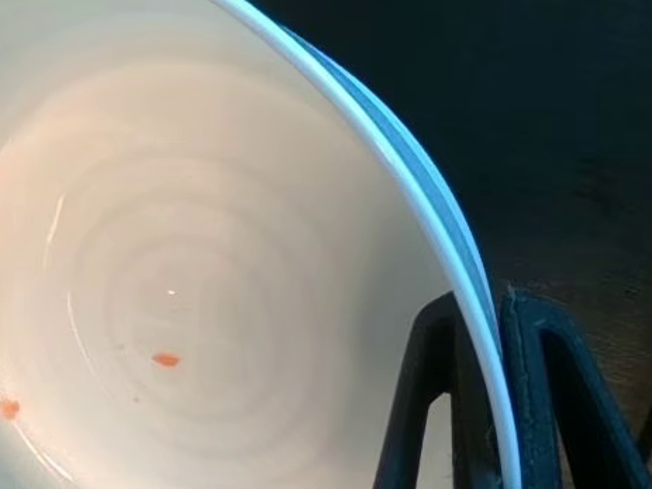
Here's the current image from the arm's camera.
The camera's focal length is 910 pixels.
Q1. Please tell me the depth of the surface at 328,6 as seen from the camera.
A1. ~24.2 centimeters

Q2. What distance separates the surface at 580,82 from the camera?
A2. ~22.5 centimeters

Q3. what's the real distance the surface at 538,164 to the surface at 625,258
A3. ~3.3 centimeters

